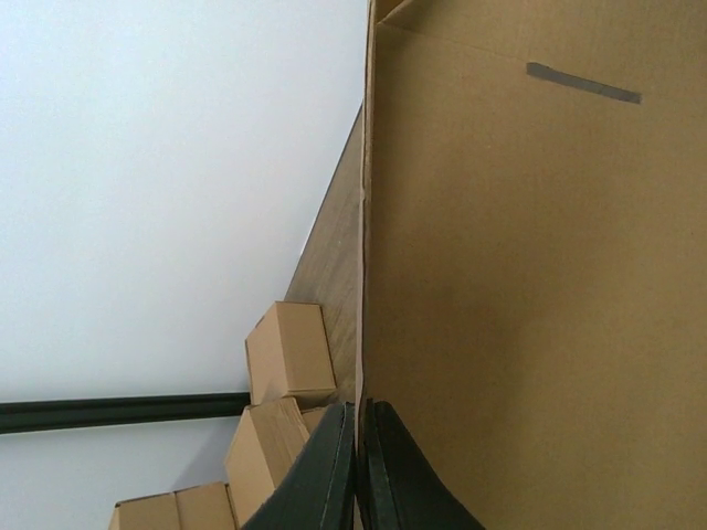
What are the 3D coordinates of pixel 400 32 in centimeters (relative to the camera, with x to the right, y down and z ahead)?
(1.5, -8.2, 14.9)

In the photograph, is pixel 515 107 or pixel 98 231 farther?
pixel 98 231

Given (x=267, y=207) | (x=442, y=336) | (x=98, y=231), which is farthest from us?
(x=267, y=207)

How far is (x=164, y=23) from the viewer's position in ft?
1.378

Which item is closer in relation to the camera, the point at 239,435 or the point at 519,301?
the point at 519,301

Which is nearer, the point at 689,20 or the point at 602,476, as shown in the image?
the point at 602,476

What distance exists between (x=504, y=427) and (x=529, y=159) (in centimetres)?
10.0

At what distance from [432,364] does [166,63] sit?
441 millimetres

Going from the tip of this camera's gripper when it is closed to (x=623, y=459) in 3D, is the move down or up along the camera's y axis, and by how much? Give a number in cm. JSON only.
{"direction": "down", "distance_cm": 4.3}

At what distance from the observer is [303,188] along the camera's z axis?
0.585m

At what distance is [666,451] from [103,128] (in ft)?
1.734

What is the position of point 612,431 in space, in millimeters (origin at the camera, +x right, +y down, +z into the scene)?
(102, 65, 172)

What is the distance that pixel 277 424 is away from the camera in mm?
437

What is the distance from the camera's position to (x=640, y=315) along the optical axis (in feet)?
0.623

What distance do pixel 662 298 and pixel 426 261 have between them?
12.8 centimetres

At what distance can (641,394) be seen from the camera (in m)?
0.184

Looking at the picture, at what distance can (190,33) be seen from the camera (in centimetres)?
43.4

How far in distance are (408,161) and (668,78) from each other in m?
0.147

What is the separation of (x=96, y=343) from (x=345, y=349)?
1.158 ft

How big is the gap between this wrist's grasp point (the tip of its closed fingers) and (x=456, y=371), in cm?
6.0

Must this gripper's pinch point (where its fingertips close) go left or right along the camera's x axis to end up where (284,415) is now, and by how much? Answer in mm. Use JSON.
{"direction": "left", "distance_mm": 77}

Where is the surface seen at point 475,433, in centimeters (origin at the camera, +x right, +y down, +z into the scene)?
(3.9, 5.5, 14.4)

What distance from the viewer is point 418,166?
0.503 ft

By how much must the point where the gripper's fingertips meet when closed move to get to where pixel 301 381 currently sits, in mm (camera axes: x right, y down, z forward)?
(-63, 89, 380)

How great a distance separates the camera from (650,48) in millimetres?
196

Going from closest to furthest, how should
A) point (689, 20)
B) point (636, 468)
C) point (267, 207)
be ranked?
point (636, 468) < point (689, 20) < point (267, 207)

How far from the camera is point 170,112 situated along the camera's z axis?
18.30 inches
